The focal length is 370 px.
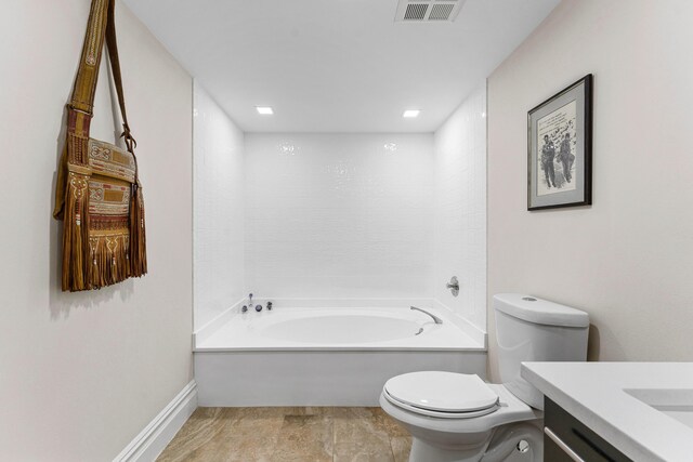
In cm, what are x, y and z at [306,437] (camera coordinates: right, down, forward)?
(-23, 119, 215)

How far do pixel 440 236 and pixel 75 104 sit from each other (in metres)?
2.90

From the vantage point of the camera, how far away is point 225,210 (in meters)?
3.13

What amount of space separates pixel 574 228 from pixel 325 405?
6.10ft

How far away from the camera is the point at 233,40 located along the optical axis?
6.40 feet

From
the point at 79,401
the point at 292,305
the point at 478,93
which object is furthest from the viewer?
the point at 292,305

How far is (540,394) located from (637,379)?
2.66ft

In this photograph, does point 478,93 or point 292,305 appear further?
point 292,305

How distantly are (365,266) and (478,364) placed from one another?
1473 mm

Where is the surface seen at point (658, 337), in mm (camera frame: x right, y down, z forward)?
(981, 333, 1174)

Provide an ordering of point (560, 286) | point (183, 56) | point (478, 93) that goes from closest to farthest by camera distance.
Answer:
1. point (560, 286)
2. point (183, 56)
3. point (478, 93)

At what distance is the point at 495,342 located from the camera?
2.35 m

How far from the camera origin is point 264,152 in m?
3.70

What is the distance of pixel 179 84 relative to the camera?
2.23 m

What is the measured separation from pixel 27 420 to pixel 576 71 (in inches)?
92.6

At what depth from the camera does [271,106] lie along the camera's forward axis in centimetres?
293

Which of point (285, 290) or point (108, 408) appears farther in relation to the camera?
point (285, 290)

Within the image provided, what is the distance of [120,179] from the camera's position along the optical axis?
152cm

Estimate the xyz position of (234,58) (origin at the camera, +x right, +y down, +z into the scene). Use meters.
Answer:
(-0.65, -0.99, 2.16)

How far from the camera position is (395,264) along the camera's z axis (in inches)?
145

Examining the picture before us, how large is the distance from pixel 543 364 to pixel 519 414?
0.76m

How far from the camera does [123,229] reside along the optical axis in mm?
1564

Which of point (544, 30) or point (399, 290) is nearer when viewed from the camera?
point (544, 30)
